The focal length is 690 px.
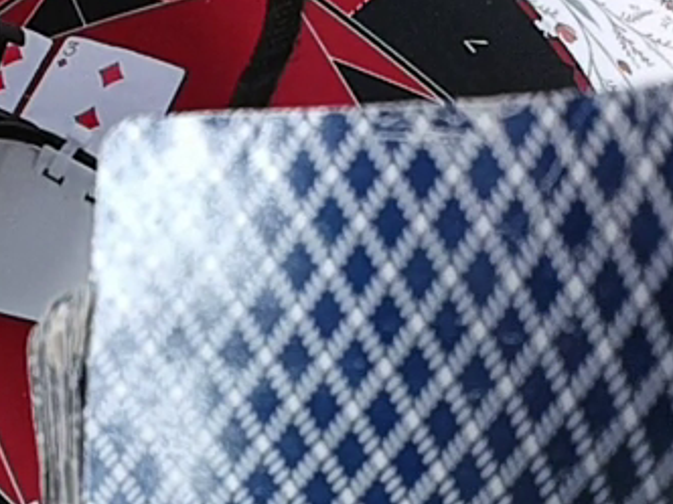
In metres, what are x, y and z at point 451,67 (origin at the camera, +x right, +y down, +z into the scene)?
(0.059, -0.095, 0.345)

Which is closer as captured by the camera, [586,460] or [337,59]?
[586,460]

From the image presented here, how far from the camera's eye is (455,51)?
1.150 ft

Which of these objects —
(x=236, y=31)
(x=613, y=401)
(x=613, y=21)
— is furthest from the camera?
(x=613, y=21)

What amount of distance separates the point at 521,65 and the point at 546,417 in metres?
0.349

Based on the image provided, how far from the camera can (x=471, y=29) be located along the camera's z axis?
0.360 meters

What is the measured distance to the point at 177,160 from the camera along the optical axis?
0.043 meters

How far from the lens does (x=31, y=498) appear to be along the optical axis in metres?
0.227

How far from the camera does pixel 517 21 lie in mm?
372

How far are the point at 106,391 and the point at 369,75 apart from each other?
304 mm

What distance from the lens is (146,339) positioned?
44 millimetres

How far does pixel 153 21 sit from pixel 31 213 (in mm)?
190

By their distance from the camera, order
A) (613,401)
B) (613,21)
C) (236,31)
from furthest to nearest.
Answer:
(613,21)
(236,31)
(613,401)

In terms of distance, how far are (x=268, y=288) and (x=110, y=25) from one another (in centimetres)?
30.8

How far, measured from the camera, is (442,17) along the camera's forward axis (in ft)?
1.176

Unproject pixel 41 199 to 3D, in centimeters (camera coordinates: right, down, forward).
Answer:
(-7.1, -1.4, 15.8)

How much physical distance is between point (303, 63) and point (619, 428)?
30.5 cm

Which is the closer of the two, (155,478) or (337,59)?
(155,478)

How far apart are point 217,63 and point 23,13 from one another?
10.2cm

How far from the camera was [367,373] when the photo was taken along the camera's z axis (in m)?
0.042

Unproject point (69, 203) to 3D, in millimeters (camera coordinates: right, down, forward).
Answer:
(-65, -13, 160)

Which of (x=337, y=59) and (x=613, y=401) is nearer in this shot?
(x=613, y=401)

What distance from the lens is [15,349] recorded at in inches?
9.70
